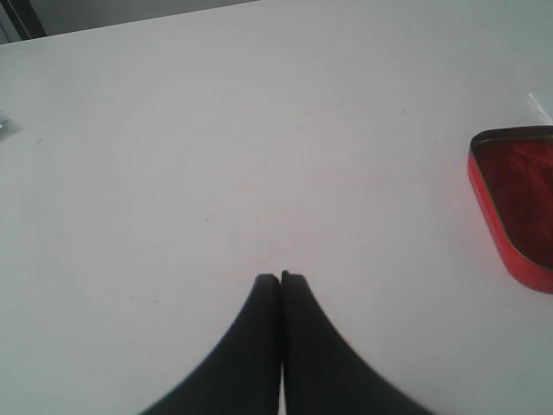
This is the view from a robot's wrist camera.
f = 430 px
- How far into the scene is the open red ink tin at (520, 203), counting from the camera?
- 31.8 centimeters
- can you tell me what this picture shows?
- a dark gripper points over a mostly bare white tabletop, with an open red container partly in view at the right edge and a bit of something pale at the left edge.
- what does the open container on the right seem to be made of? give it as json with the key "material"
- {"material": "metal"}
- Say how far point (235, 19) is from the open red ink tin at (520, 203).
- 48.6 centimeters
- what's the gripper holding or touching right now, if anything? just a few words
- nothing, it looks empty
